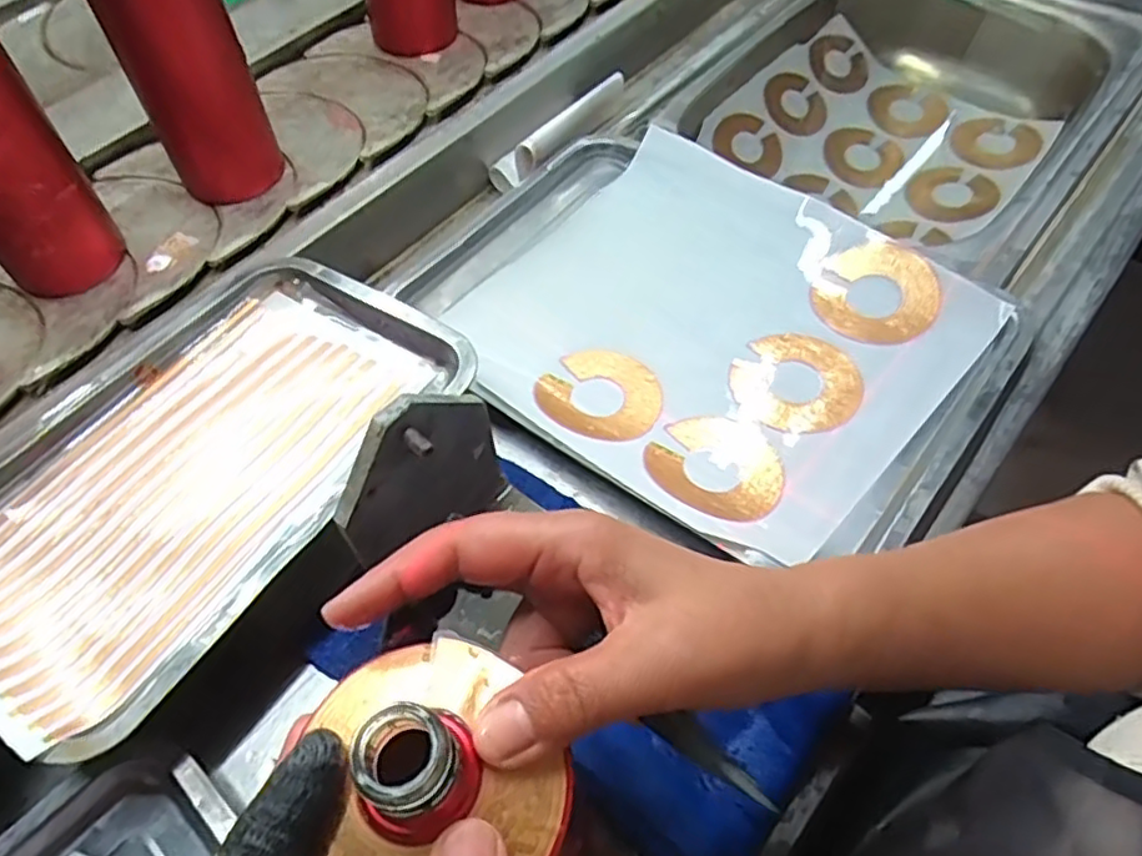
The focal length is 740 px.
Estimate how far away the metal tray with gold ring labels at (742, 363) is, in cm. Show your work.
Opposite edges: (513, 189), (954, 464)
Real size: about 35.6 cm
Size in the image = sqrt((954 - 513)^2 + (464 - 189)^2) = 520 px
Distance from the camera = focal length * real size / size in the image = 740 * 35.6 / 520 = 50.7 cm
